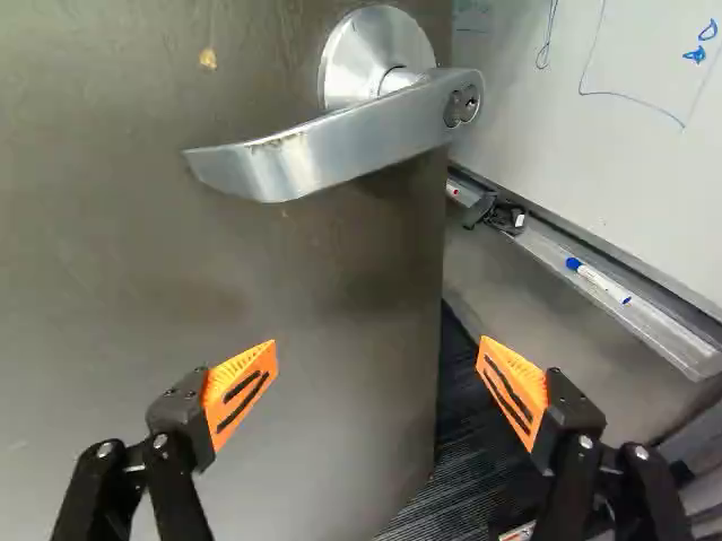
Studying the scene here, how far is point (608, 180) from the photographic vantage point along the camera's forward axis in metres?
0.462

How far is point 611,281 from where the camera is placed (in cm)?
44.9

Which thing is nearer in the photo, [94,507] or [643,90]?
[94,507]

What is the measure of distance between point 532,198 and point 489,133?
0.712ft

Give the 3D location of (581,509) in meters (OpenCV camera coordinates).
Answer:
(0.068, 0.074, 0.075)

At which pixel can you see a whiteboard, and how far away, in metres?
(555, 125), 0.534 metres

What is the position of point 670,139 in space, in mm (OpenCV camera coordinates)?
(444, -189, 364)

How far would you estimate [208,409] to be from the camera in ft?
0.390

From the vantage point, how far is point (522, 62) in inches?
22.42

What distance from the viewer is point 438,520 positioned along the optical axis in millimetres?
739

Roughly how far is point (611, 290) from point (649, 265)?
0.071 m

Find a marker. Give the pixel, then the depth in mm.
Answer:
[600,280], 454 mm

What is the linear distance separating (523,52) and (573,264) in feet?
1.483

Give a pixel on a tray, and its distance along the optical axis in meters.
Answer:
(654, 330), 0.370 meters

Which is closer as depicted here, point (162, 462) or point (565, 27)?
point (162, 462)

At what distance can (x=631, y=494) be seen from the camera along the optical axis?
0.089 meters

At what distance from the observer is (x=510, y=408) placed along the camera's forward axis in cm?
13.5

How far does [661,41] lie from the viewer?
0.343 meters

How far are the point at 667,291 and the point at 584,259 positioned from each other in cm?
13.1
